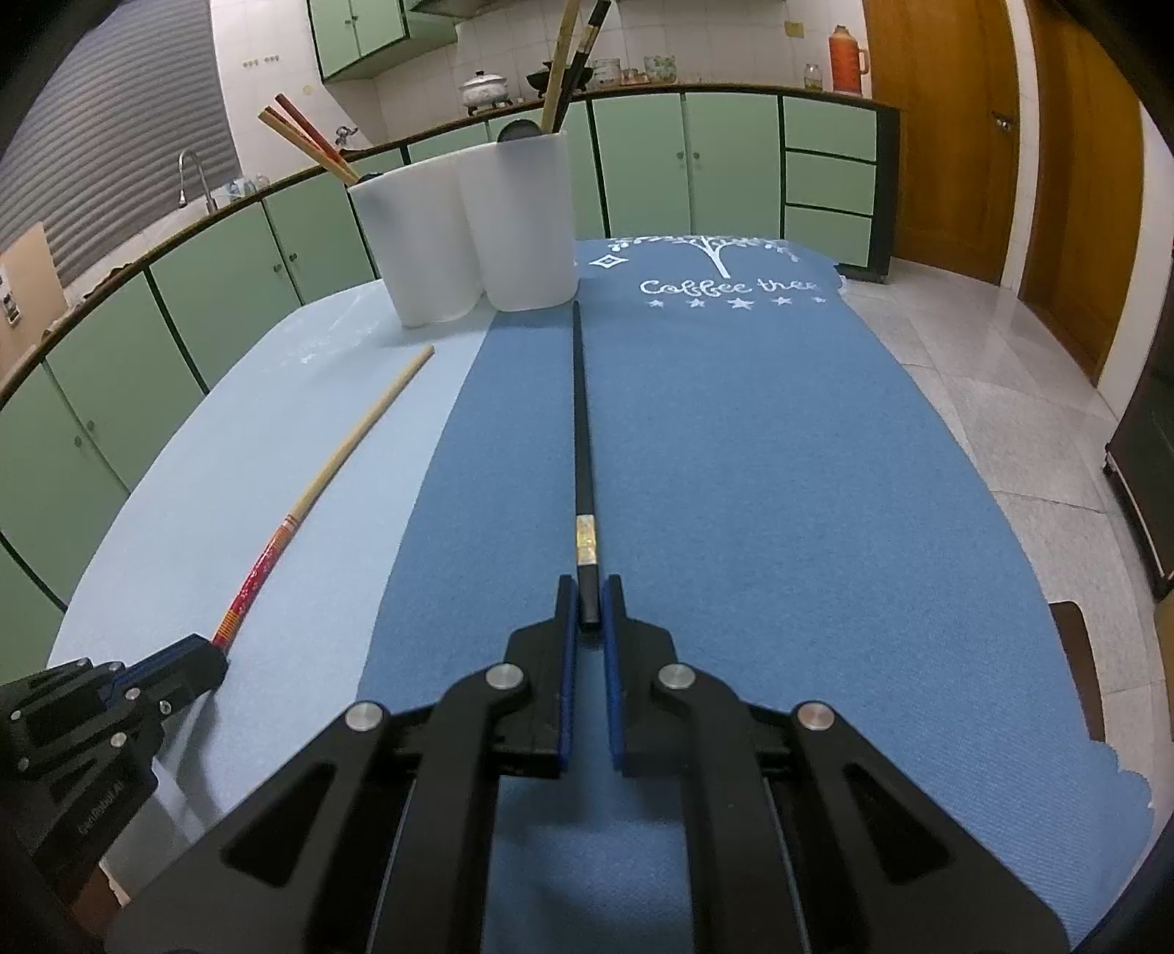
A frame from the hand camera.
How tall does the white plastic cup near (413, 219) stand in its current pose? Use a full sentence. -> The white plastic cup near (413, 219) rises 11.2 cm from the tabletop.
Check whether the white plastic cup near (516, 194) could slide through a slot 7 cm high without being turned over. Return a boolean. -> false
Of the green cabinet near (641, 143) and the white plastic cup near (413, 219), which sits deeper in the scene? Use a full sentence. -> Of the green cabinet near (641, 143) and the white plastic cup near (413, 219), the one sitting further away is the green cabinet.
